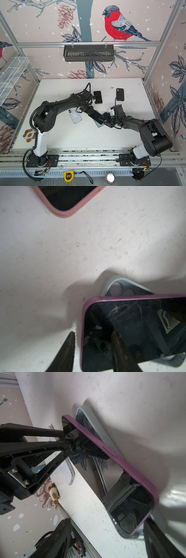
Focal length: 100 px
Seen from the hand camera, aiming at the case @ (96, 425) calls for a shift up.
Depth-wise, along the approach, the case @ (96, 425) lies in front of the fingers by 5 cm.
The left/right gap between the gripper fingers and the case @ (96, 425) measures 1 cm to the left.
